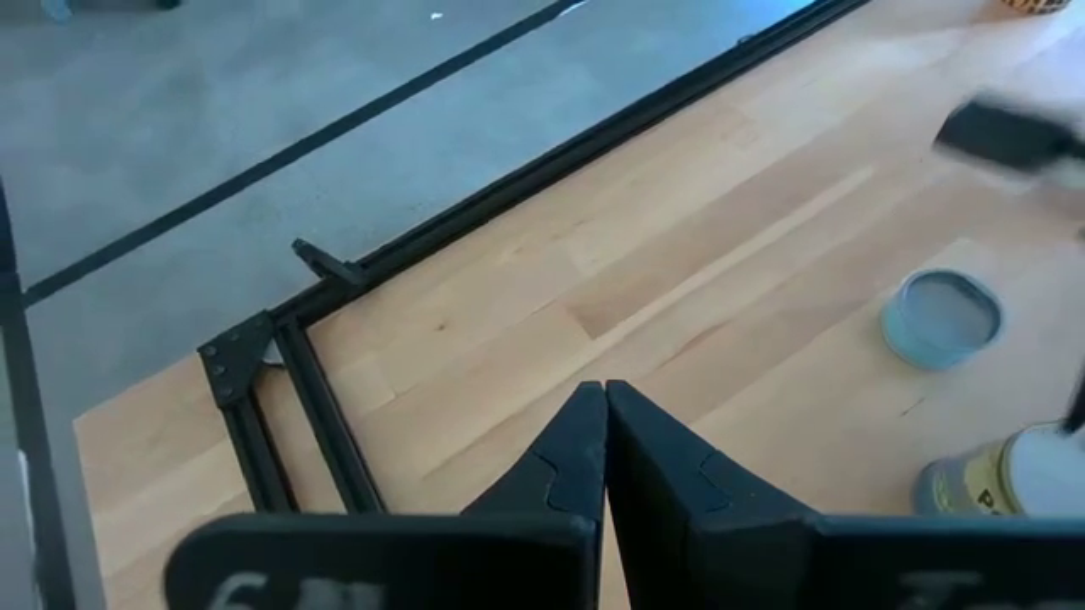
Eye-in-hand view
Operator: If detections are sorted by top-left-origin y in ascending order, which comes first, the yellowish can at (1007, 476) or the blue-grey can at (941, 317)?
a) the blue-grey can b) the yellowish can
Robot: a
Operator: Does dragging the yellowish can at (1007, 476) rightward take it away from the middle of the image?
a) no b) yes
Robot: b
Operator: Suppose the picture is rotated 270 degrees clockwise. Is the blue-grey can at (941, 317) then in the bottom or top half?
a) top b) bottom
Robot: a
